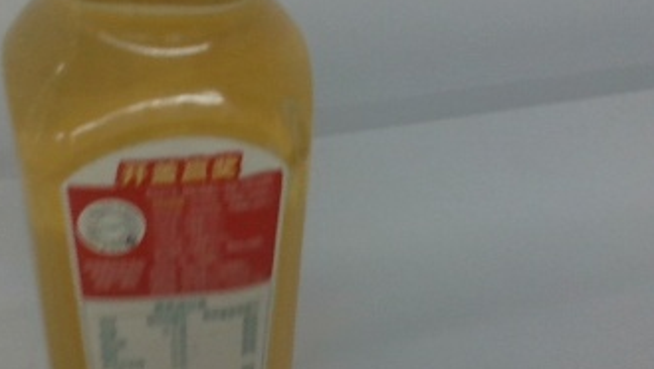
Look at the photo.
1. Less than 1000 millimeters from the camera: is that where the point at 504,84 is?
Yes.
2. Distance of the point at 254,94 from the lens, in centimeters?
17.0 centimeters.
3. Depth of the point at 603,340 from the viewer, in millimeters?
315 millimeters.
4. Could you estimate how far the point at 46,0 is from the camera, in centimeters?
17.6 centimeters.
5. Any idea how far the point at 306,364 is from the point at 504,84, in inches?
9.7 inches.
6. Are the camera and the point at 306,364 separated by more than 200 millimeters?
Yes.
